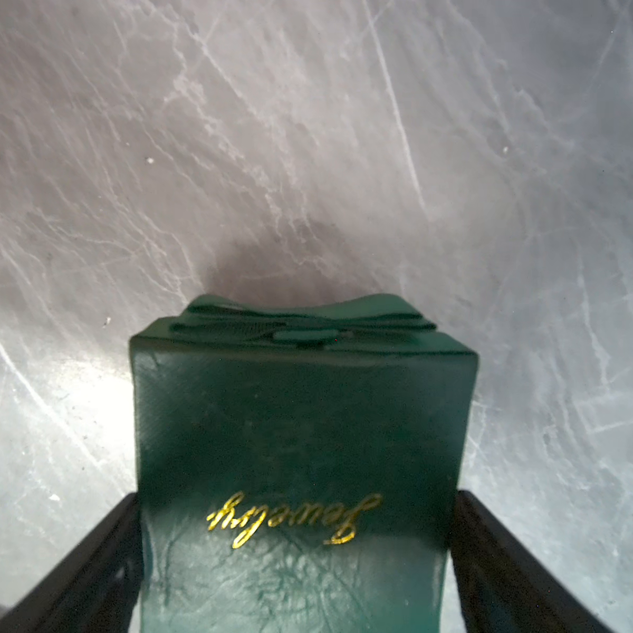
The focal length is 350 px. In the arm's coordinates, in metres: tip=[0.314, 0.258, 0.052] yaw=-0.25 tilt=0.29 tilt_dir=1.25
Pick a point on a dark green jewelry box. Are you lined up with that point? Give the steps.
Dark green jewelry box: pixel (304, 412)
Going straight down, the gripper lands at: (301, 511)
Error right in the image ≈ 0.000 m
Error up in the image ≈ 0.028 m
Image right, in the arm's axes = (cos(yaw), sin(yaw)) = (cos(-0.25), sin(-0.25)) = (0.969, -0.247)
Image up, in the arm's axes = (-sin(yaw), cos(yaw)) = (0.247, 0.969)
Move = error right × image right + error up × image up = 0.000 × (0.969, -0.247) + 0.028 × (0.247, 0.969) = (0.007, 0.027) m
Target = tip + move = (0.314, 0.258) + (0.007, 0.027) = (0.321, 0.285) m
Length of the move = √(0.007² + 0.027²) = 0.028 m
Lined up (within 0.02 m)? 0.028 ≥ 0.02, so no
